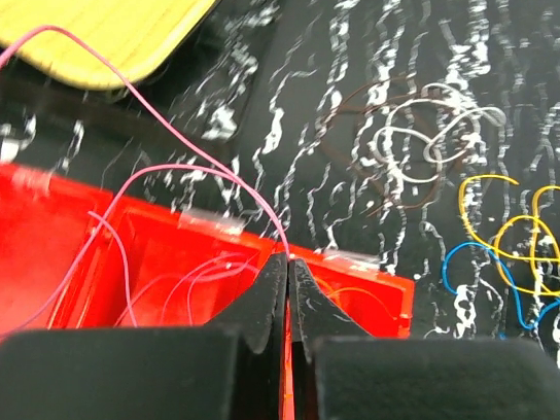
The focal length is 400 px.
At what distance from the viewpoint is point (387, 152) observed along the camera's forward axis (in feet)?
1.454

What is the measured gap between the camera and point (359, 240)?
40.7cm

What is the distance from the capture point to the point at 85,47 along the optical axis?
34.1 cm

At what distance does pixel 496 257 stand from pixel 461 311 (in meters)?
0.078

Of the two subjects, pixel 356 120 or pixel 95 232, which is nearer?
pixel 95 232

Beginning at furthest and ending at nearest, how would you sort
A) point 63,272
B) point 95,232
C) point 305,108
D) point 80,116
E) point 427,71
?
point 427,71, point 305,108, point 80,116, point 63,272, point 95,232

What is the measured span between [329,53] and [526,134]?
27.6 cm

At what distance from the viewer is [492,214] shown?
17.93 inches

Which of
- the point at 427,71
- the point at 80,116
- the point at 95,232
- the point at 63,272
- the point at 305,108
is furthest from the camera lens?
the point at 427,71

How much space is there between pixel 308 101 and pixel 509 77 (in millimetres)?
295

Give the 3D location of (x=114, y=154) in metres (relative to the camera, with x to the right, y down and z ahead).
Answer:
(-0.151, -0.050, 0.372)

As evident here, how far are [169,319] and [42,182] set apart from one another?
145 millimetres

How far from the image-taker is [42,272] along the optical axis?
330 mm

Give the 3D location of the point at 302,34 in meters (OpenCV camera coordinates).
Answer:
(0.026, -0.201, 0.460)

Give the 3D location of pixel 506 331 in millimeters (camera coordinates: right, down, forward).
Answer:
(245, 132, 418)

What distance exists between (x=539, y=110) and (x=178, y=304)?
51.5 centimetres

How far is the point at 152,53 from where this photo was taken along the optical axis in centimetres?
35.1

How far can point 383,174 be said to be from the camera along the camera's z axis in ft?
1.427

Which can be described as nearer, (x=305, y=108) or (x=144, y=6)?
(x=144, y=6)

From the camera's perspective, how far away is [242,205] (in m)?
0.388

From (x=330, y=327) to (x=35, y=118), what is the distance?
0.377 m

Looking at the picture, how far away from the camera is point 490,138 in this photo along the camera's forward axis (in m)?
0.487
